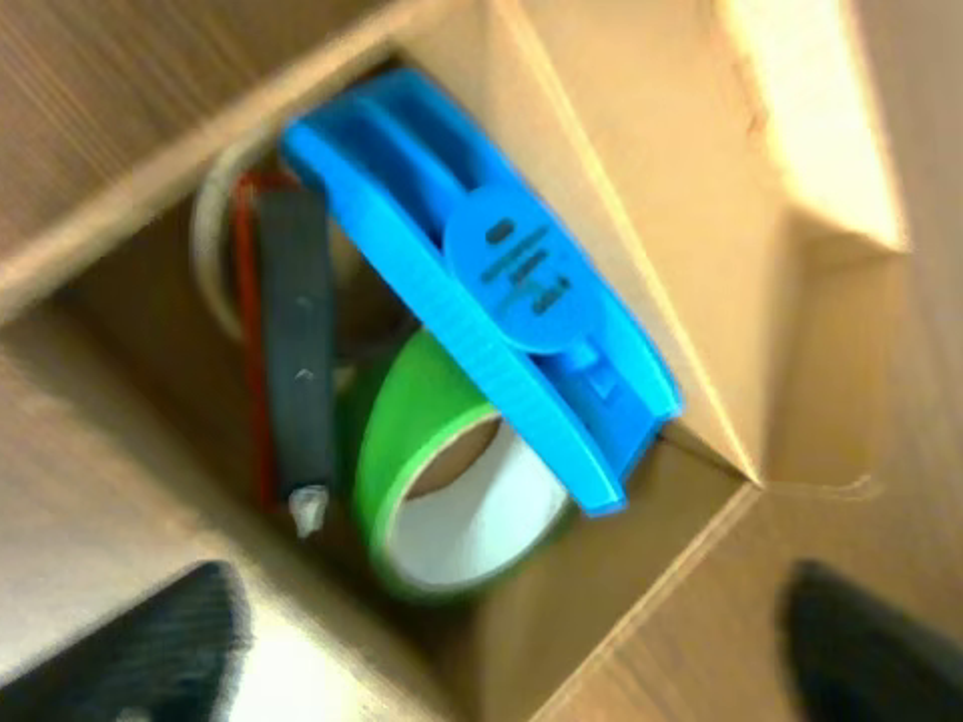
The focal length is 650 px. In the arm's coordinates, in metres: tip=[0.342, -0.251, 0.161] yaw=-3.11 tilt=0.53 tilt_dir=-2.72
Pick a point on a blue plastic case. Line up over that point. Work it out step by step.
Blue plastic case: at (458, 233)
Where the gripper would land: (334, 389)
Error right in the picture ≈ 0.035 m
Error up in the picture ≈ 0.045 m
Picture right, in the arm's axes = (cos(yaw), sin(yaw)) = (cos(-3.11), sin(-3.11)) = (-1.000, -0.032)
Picture up, in the arm's axes = (-sin(yaw), cos(yaw)) = (0.032, -1.000)
Move = error right × picture right + error up × picture up = 0.035 × (-1.000, -0.032) + 0.045 × (0.032, -1.000) = (-0.034, -0.046) m
Goal = tip + move = (0.342, -0.251) + (-0.034, -0.046) = (0.308, -0.297) m
Distance to move = √((-0.034)² + (-0.046)²) = 0.057 m
Already lined up (within 0.02 m)? 0.057 ≥ 0.02, so no
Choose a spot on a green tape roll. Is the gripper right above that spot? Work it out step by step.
Green tape roll: at (452, 534)
Where the gripper would land: (334, 389)
Error right in the picture ≈ 0.051 m
Error up in the picture ≈ -0.078 m
Picture right, in the arm's axes = (cos(yaw), sin(yaw)) = (cos(-3.11), sin(-3.11)) = (-1.000, -0.032)
Picture up, in the arm's axes = (-sin(yaw), cos(yaw)) = (0.032, -1.000)
Move = error right × picture right + error up × picture up = 0.051 × (-1.000, -0.032) + (-0.078) × (0.032, -1.000) = (-0.053, 0.076) m
Goal = tip + move = (0.342, -0.251) + (-0.053, 0.076) = (0.289, -0.175) m
Distance to move = √((-0.053)² + 0.076²) = 0.093 m
Lined up (within 0.02 m)? 0.093 ≥ 0.02, so no
